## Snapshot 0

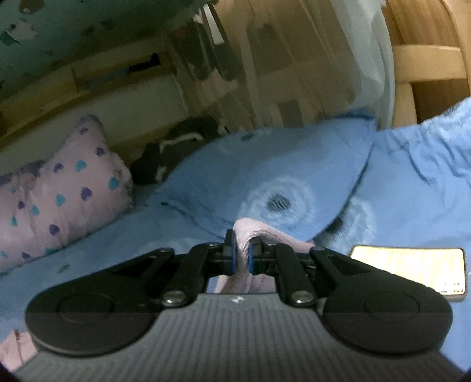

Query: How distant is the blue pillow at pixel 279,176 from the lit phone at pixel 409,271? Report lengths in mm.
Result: 245 millimetres
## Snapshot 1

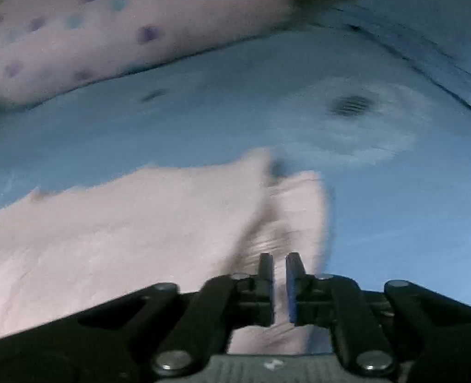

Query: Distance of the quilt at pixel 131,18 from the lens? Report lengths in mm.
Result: 633 millimetres
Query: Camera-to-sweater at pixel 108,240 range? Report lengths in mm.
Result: 278 millimetres
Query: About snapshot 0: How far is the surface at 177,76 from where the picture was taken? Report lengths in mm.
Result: 1282 millimetres
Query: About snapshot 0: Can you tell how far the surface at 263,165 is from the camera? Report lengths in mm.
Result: 409 millimetres
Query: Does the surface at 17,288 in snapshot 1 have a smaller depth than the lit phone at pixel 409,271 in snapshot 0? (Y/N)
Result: N
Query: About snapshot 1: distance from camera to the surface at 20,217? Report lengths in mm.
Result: 365 millimetres
